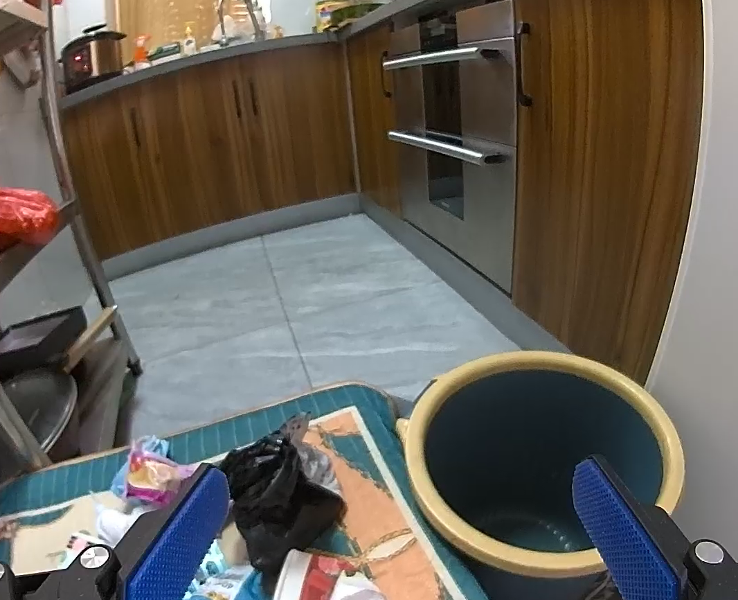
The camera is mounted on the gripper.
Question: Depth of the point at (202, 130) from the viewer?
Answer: 1.456 m.

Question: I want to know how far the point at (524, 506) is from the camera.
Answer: 0.512 m.

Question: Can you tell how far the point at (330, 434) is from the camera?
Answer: 0.410 m.

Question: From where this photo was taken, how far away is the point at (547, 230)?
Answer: 0.686 m.

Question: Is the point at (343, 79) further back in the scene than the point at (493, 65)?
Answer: Yes.

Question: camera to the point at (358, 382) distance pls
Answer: 0.490 m.

